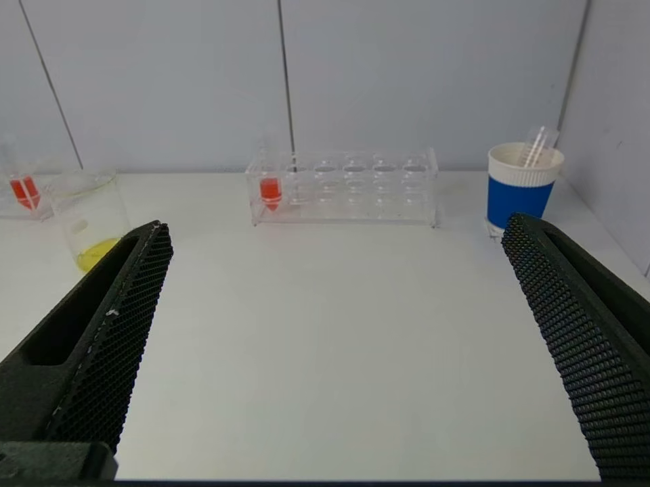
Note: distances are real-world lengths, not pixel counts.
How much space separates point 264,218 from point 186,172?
25.5 centimetres

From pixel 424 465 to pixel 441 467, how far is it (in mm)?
11

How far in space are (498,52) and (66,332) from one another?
0.666 meters

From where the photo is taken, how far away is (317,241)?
0.541 meters

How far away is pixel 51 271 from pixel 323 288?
335 millimetres

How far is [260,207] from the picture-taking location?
0.586 meters

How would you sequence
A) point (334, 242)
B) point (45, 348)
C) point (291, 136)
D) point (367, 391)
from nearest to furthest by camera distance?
point (45, 348) < point (367, 391) < point (334, 242) < point (291, 136)

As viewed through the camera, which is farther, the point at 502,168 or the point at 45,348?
the point at 502,168

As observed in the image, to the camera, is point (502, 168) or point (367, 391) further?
point (502, 168)

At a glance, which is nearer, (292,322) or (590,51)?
(292,322)

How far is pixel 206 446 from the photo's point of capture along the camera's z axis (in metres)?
0.314

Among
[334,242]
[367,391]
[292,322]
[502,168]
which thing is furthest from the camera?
[334,242]

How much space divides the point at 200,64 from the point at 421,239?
16.72 inches

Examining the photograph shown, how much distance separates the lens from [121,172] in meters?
0.776

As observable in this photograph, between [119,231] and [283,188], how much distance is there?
0.222 meters

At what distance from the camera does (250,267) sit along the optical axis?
1.652ft

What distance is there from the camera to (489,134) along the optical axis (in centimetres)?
67.7

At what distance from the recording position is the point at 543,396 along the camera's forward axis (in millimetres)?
340

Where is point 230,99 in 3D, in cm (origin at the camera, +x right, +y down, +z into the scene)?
(-14.9, -22.7, 68.8)

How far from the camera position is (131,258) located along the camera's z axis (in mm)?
104

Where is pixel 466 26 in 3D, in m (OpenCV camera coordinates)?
(0.190, -0.292, 0.604)

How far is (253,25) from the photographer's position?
0.625 metres

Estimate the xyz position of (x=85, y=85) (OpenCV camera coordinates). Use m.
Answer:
(-0.392, -0.258, 0.700)
